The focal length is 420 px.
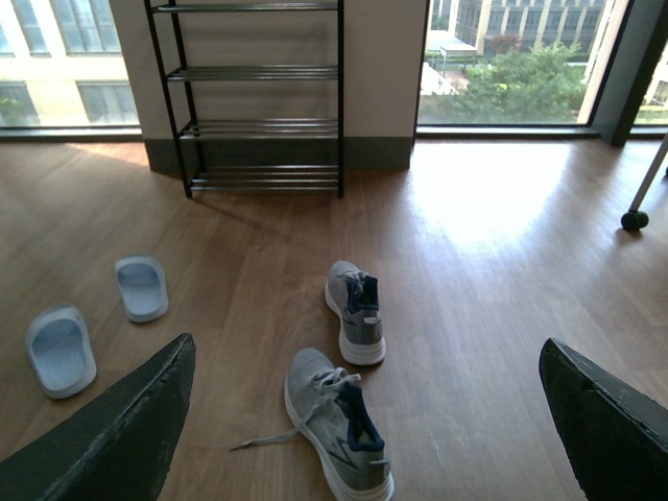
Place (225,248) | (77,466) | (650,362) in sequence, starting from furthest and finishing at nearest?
(225,248), (650,362), (77,466)

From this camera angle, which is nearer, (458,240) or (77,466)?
(77,466)

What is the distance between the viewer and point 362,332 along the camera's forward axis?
2.272 feet

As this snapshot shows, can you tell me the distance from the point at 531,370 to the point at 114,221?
3.636 ft

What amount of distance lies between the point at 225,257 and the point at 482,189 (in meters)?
0.817

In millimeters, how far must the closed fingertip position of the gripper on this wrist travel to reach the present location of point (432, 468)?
571

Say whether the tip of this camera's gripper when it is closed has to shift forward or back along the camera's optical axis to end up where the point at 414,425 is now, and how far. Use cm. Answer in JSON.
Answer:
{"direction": "forward", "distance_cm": 53.4}

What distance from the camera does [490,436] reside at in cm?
61.5

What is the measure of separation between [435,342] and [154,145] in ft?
3.908

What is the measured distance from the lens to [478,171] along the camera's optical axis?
4.645 ft

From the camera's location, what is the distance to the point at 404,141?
144.0 centimetres

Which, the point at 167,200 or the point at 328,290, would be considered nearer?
the point at 328,290

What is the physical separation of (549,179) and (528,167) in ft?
0.347

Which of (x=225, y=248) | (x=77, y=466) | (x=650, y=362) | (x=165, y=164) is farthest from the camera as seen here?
(x=165, y=164)

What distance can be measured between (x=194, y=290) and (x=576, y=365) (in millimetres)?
892

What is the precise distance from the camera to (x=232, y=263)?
0.987m

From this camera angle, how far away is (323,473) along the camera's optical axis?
576 mm

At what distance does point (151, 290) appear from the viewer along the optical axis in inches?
34.49

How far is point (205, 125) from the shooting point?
4.567 ft

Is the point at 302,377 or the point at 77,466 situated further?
the point at 302,377

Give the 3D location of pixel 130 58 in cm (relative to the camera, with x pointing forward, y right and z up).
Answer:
(128.6, -63.5, 61.4)

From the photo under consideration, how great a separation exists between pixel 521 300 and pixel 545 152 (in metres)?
0.928

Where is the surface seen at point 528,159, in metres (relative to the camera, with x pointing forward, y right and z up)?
(1.505, 0.708, 0.351)

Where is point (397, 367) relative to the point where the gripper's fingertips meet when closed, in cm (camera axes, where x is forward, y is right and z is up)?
(62.4, 10.2, -17.4)

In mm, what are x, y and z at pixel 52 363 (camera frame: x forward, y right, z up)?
(705, -482, -186)

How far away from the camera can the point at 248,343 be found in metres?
0.772

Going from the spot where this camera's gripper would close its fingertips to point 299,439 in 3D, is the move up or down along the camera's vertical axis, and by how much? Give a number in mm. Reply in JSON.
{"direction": "down", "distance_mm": 252}
